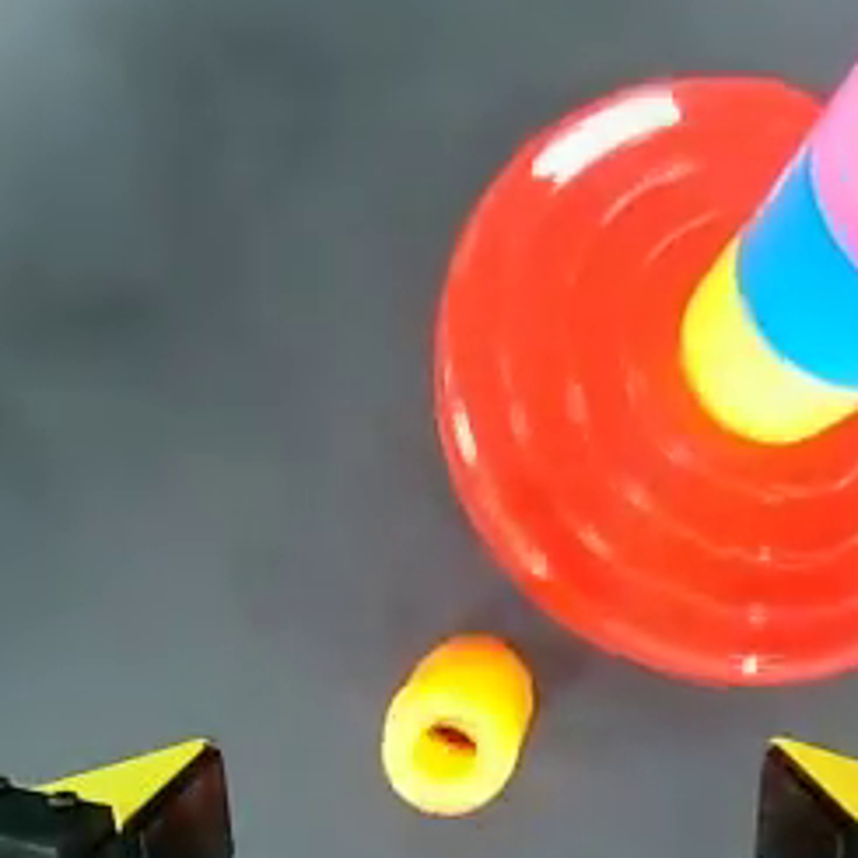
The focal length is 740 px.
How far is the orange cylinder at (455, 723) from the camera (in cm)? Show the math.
Actual span ≈ 2.8 cm
Opposite edges: (393, 703), (523, 746)
Span in pixels = √((523 − 393)² + (746 − 703)²) = 137 px
Distance from the camera = focal length × actual span / span in pixels = 740 × 2.8 / 137 = 15.1 cm
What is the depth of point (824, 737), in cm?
18.9
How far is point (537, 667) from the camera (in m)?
0.19
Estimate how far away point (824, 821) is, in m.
0.08
